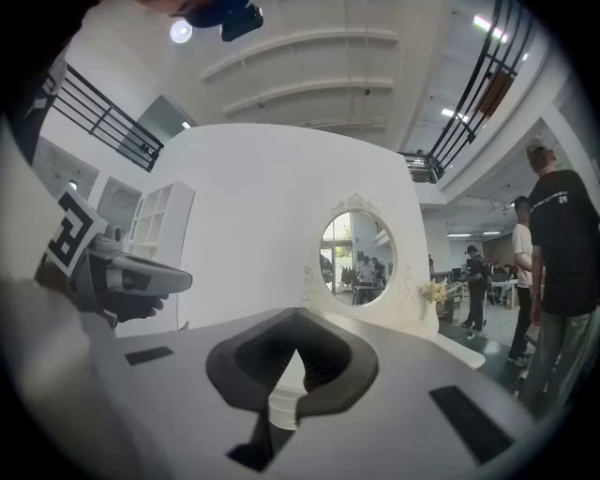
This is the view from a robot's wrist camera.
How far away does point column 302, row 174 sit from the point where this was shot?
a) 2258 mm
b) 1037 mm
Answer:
b) 1037 mm
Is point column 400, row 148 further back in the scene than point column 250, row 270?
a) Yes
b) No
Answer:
a) Yes
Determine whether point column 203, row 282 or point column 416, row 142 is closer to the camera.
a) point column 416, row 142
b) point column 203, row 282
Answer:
b) point column 203, row 282
